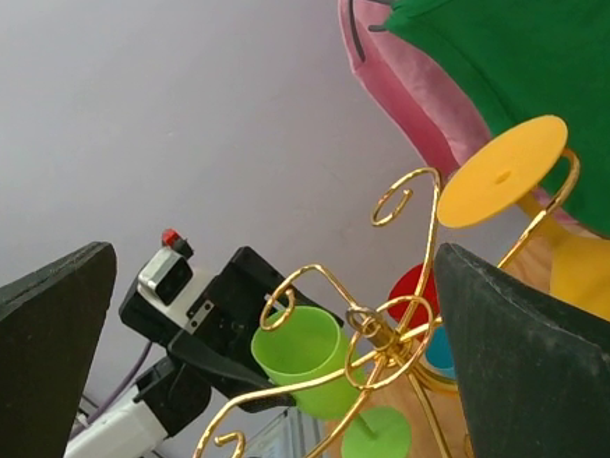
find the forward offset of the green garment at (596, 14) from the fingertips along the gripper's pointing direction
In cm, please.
32.6 cm
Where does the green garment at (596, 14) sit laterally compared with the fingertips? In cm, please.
Right 26.1 cm
